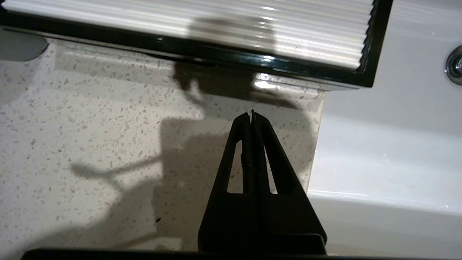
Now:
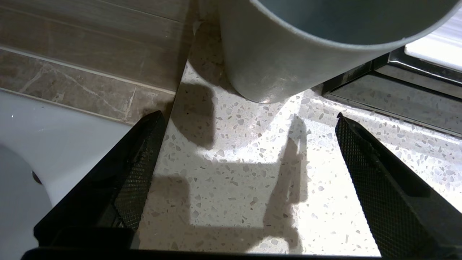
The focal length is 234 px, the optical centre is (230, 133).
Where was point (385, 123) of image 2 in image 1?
[132, 64]
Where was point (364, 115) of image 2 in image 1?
[113, 60]
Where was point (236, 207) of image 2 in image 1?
[22, 148]
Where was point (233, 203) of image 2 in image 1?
[19, 145]
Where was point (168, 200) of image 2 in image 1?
out of view
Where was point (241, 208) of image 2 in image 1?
[26, 148]
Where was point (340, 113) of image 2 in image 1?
[79, 62]
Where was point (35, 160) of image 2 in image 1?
out of view
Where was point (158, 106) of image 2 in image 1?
hidden
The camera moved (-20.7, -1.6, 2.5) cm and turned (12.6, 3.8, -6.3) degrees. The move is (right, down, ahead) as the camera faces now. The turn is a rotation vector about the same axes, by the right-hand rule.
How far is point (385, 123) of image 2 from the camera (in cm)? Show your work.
Same point in image 1: (132, 64)
Lens distortion: small
Without the rotation = (132, 64) rotated by (-12.6, -3.8, 6.3) degrees = (123, 105)
Parallax in x = 123 - 385 = -262 px
Pixels from centre = 123 - 230 = -107 px
Depth = (focal length · move right - pixels from centre · move ahead) / parallax = (234 · (-20.7) - (-107) · 2.5) / (-262) = (-4843.8 - (-267.5)) / (-262) = -4576.3 / (-262) = 17.5 cm
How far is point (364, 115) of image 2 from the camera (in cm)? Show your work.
Same point in image 1: (113, 60)
Lens distortion: small
Without the rotation = (113, 60) rotated by (-12.6, -3.8, 6.3) degrees = (105, 99)
Parallax in x = 105 - 364 = -259 px
Pixels from centre = 105 - 230 = -125 px
Depth = (focal length · move right - pixels from centre · move ahead) / parallax = (234 · (-20.7) - (-125) · 2.5) / (-259) = (-4843.8 - (-312.5)) / (-259) = -4531.3 / (-259) = 17.5 cm
